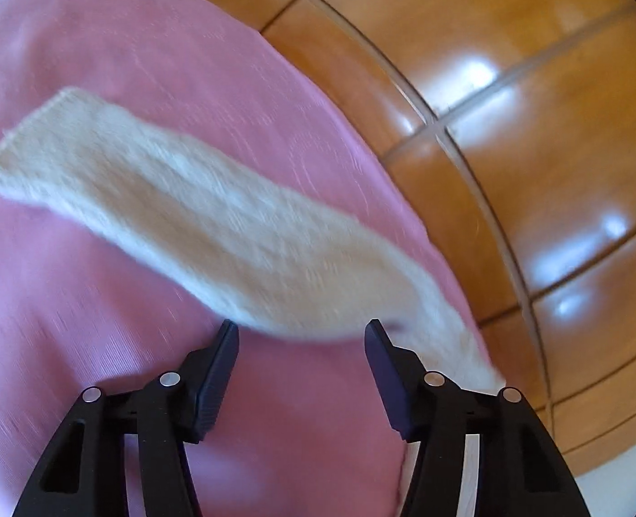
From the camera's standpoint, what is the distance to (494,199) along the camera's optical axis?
0.42 meters

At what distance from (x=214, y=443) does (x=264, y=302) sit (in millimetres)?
73

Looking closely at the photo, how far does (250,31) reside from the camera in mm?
355

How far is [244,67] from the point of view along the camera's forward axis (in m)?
0.26

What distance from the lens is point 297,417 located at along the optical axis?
0.12 meters

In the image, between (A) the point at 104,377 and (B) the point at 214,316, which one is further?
(B) the point at 214,316

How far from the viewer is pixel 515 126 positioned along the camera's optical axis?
0.36 meters

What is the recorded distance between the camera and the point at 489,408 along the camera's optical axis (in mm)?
67

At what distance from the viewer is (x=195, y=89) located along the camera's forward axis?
0.589 feet

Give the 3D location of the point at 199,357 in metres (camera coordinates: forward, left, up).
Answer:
(0.085, 0.040, -0.034)

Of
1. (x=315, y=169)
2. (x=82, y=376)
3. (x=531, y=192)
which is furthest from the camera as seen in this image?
(x=531, y=192)

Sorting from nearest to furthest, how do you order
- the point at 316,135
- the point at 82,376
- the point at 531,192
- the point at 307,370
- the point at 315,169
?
1. the point at 82,376
2. the point at 307,370
3. the point at 315,169
4. the point at 316,135
5. the point at 531,192

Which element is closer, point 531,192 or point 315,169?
point 315,169

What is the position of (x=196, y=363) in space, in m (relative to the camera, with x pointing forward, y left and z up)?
(0.082, 0.039, -0.035)

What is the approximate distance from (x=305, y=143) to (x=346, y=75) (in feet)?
0.93

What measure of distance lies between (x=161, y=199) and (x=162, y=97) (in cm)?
9.2

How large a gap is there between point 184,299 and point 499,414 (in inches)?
4.88

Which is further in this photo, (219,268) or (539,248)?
(539,248)

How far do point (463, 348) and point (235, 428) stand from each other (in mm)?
292

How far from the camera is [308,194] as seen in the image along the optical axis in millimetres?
229

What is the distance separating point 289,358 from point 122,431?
91 millimetres

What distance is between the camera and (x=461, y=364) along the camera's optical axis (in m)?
0.28

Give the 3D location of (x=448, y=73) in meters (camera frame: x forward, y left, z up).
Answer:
(0.370, -0.232, 0.314)
